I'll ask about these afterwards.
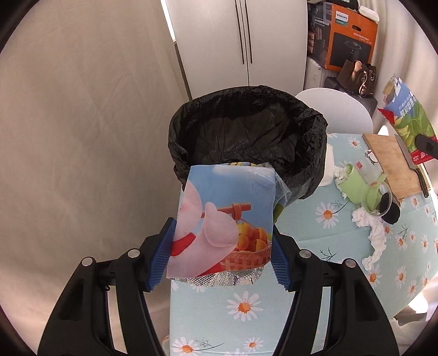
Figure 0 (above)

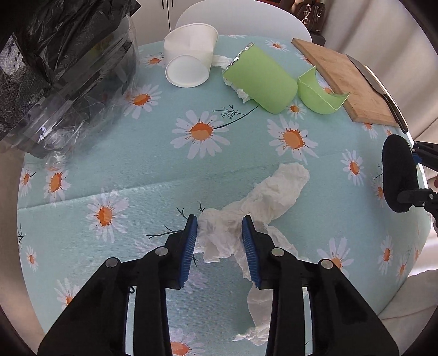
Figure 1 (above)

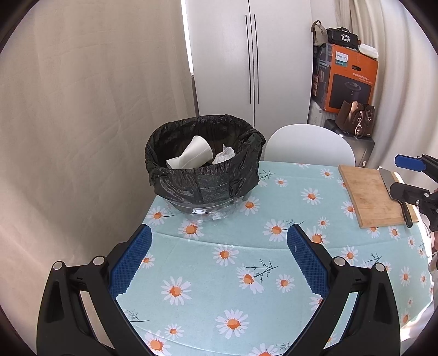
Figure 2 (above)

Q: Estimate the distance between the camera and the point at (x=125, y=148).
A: ~571 millimetres
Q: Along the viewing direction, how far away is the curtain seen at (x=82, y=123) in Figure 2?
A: ~344 millimetres
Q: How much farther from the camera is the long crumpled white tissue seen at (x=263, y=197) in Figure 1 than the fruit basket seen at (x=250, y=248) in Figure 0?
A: 42 millimetres
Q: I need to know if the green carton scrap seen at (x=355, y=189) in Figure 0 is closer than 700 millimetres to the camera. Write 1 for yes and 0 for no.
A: 1
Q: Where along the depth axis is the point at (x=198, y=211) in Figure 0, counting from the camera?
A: ~108 millimetres
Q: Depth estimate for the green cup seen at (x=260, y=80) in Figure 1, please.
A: ~161 millimetres
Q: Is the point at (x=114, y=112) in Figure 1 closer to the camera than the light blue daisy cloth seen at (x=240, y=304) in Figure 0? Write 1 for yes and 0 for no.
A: 1
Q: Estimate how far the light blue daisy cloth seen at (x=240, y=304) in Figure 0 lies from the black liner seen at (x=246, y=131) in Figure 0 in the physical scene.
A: ~363 millimetres
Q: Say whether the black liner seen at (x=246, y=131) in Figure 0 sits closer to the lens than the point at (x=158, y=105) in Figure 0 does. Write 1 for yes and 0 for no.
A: 1
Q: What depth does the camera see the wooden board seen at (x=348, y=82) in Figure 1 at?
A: ~224 millimetres
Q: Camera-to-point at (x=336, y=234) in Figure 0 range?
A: ~288 millimetres
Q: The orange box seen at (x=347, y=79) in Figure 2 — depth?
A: ~755 millimetres
